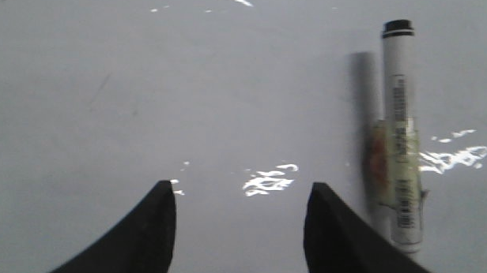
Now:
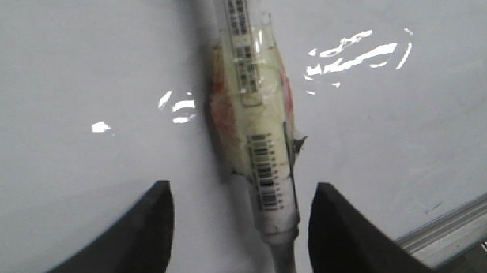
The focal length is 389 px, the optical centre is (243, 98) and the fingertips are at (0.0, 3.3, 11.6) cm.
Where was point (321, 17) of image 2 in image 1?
[440, 117]
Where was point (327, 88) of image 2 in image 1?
[442, 164]
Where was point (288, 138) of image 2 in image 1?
[419, 186]
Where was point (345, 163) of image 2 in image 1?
[451, 218]
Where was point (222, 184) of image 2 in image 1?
[369, 214]
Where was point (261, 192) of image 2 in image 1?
[400, 215]
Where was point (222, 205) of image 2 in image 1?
[369, 224]
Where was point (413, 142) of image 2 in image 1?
out of view
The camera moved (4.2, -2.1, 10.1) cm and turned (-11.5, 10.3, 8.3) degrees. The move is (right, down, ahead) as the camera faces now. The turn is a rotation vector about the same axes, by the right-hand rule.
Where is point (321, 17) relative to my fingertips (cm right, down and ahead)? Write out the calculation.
Match in image 1: (440, 117)
Lens distortion: small, but the parallax is too slight for a reliable depth
Depth by eye ≈ 15.4 cm
Right of the camera = (x − centre x) × depth ÷ focal length = (321 − 243) × 15.4 ÷ 389 = 3.1 cm
Down from the camera = (y − centre y) × depth ÷ focal length = (17 − 98) × 15.4 ÷ 389 = -3.2 cm
From the fingertips = (right, down, depth) − fingertips = (3.1, -3.2, 15.4) − (0.0, 3.3, 11.6) = (3.1, -6.5, 3.8) cm
Between the fingers? no
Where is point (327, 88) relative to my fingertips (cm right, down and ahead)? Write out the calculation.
Match in image 1: (442, 164)
Lens distortion: small, but the parallax is too slight for a reliable depth
Depth by eye ≈ 15.7 cm
Right of the camera = (x − centre x) × depth ÷ focal length = (327 − 243) × 15.7 ÷ 389 = 3.4 cm
Down from the camera = (y − centre y) × depth ÷ focal length = (88 − 98) × 15.7 ÷ 389 = -0.4 cm
From the fingertips = (right, down, depth) − fingertips = (3.4, -0.4, 15.7) − (0.0, 3.3, 11.6) = (3.4, -3.7, 4.1) cm
Between the fingers? no
